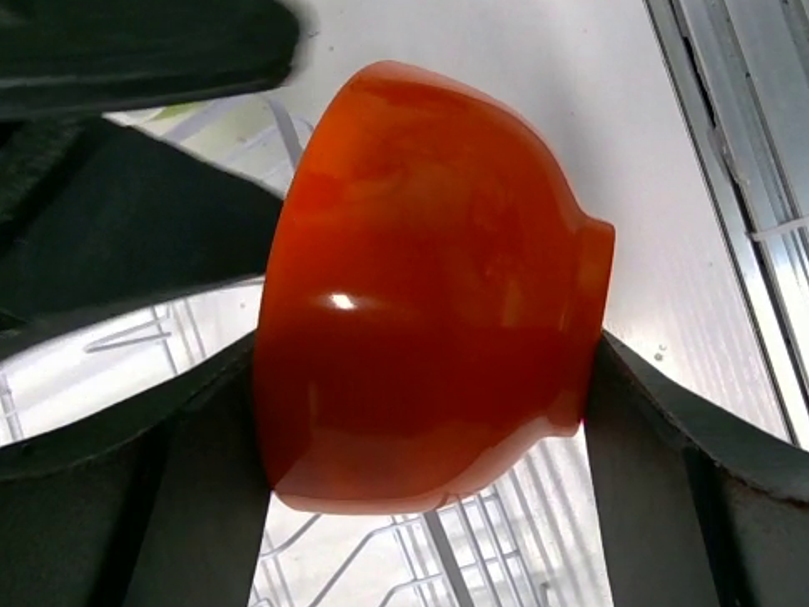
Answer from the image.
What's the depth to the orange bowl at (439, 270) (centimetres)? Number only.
11.5
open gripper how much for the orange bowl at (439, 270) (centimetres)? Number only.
6.6
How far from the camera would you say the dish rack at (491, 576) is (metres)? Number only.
0.355
